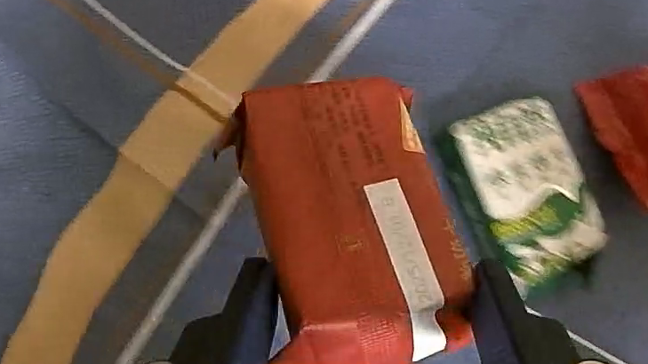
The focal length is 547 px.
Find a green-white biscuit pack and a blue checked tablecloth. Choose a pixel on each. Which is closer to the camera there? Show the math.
Green-white biscuit pack: pixel (527, 190), depth: about 18.3 cm
Blue checked tablecloth: pixel (60, 21), depth: about 21.0 cm
Depths: 18.3 < 21.0
Closer: green-white biscuit pack
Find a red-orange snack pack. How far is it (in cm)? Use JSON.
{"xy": [358, 225], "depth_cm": 11.8}
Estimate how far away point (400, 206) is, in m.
0.12
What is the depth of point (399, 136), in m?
0.13
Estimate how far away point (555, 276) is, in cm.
19.8
